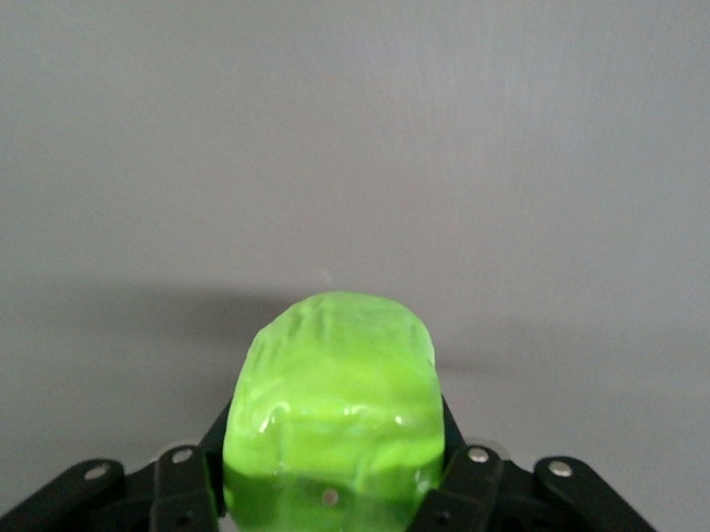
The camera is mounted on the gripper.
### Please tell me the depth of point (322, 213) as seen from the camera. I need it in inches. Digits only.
10.3

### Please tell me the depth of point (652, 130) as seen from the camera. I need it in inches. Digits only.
10.0

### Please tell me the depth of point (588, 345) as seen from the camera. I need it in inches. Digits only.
11.0

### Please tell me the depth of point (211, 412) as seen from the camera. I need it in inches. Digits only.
11.2

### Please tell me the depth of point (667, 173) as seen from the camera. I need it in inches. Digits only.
10.2

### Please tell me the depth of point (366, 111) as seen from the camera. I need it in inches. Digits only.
9.9

